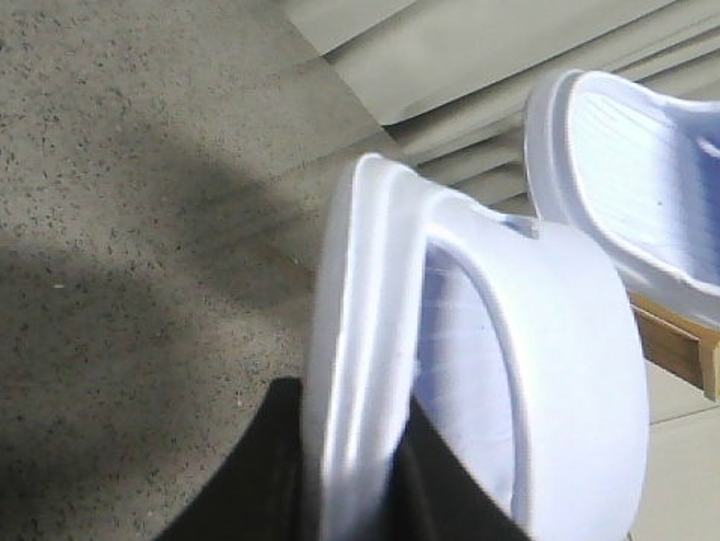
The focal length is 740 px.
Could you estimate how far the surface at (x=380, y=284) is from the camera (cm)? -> around 9.5 centimetres
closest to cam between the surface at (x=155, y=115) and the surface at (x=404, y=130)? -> the surface at (x=155, y=115)
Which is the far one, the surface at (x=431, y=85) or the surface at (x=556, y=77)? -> the surface at (x=431, y=85)
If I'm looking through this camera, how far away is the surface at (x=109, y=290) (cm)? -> around 33.1 centimetres
